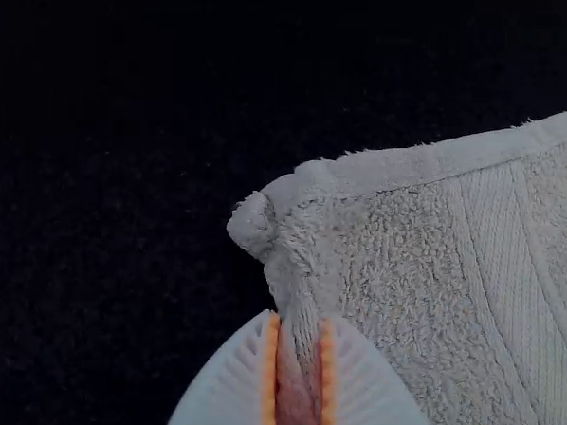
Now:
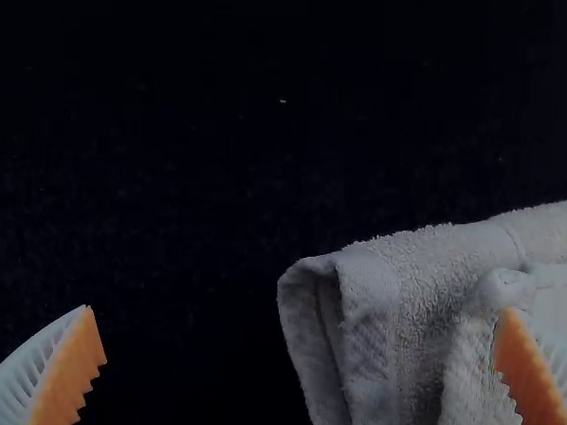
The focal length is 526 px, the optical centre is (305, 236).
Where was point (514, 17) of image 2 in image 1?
out of view
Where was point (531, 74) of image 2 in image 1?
out of view
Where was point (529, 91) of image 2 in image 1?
out of view
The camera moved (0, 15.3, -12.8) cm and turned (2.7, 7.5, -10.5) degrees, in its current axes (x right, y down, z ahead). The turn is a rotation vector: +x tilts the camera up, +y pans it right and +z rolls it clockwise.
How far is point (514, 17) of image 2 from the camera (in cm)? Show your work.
Match in image 1: out of view, so can't triangulate
Depth by eye ≈ 30.9 cm
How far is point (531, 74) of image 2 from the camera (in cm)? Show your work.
Match in image 1: out of view, so can't triangulate
Depth by eye ≈ 28.4 cm
